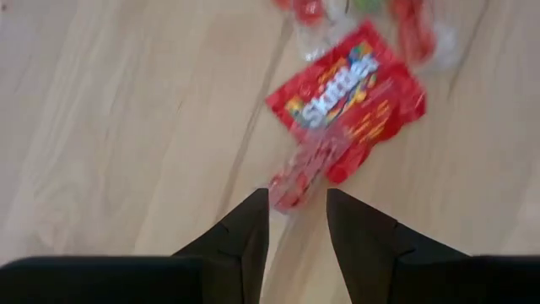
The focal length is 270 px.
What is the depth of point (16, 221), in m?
0.193
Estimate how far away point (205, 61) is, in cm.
18.6
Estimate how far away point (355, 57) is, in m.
0.174
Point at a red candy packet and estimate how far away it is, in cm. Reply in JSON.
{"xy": [357, 93], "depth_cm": 17.1}
